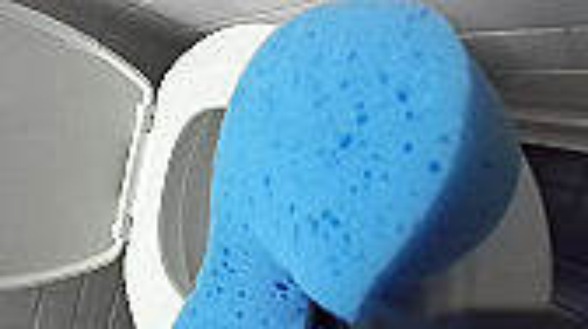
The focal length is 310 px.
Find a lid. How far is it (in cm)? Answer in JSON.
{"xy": [75, 96], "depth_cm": 43.1}
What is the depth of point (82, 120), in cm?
43.9
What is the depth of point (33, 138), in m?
0.419
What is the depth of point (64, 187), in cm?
43.6
